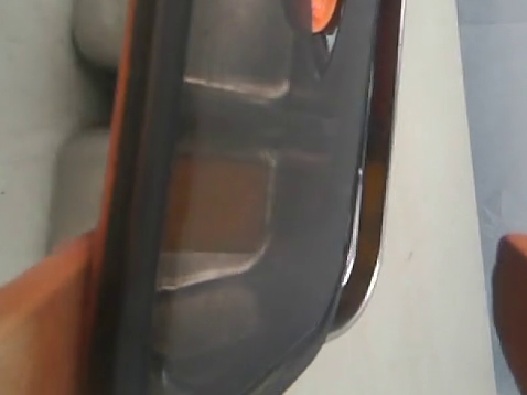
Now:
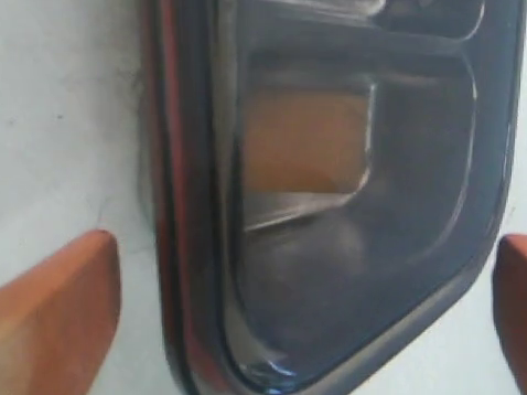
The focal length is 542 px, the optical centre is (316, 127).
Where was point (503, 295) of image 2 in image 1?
on the gripper
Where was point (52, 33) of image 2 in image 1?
out of view
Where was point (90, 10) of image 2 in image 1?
[26, 94]
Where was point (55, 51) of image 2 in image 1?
out of view
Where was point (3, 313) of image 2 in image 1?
on the gripper
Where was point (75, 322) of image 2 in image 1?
on the gripper
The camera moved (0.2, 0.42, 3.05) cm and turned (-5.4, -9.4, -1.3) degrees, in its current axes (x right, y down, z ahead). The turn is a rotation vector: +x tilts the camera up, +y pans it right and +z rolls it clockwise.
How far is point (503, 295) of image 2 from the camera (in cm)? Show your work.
Same point in image 1: it moves with the camera, so can't triangulate
Depth by eye ≈ 11.6 cm
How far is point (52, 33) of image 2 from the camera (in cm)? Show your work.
Same point in image 1: out of view, so can't triangulate
Depth by eye ≈ 15.2 cm
